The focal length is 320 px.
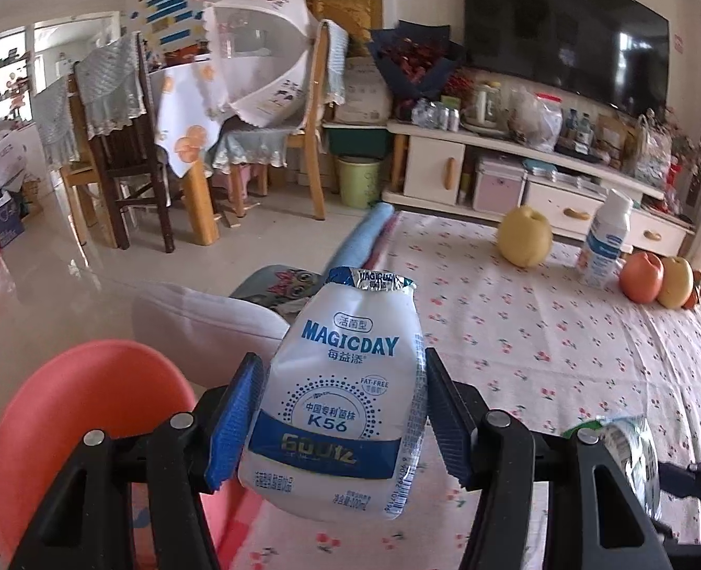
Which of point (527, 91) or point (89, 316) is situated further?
point (527, 91)

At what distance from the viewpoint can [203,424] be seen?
0.074 meters

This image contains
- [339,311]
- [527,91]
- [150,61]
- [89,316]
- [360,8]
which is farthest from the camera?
[150,61]

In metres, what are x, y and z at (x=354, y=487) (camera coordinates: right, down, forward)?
(0.002, 0.061, 0.082)

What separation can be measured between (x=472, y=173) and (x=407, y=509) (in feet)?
4.621

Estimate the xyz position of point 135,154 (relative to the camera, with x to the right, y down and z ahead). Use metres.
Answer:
(-0.860, -0.519, 0.997)

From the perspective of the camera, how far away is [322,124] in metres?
1.403

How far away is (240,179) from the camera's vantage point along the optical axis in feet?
4.782

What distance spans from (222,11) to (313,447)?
1.259 metres

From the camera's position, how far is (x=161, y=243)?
4.328 feet

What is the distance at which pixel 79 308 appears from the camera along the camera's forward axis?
94.5 cm

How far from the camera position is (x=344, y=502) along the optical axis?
8.0 centimetres

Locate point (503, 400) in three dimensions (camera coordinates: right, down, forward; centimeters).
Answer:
(12.8, 9.7, 23.3)

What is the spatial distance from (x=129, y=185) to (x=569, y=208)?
209.5 centimetres

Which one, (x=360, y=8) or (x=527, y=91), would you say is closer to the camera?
(x=527, y=91)

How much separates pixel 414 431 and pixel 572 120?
1757 millimetres

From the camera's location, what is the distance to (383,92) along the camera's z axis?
1.291 meters

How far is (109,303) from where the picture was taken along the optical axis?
3.238 feet

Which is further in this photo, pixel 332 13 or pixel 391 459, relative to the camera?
pixel 332 13

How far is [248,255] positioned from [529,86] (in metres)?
1.545

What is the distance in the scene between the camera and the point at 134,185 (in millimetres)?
1263

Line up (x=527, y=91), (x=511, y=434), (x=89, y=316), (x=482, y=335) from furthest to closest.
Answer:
1. (x=527, y=91)
2. (x=89, y=316)
3. (x=482, y=335)
4. (x=511, y=434)

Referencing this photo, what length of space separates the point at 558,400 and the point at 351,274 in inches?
9.31
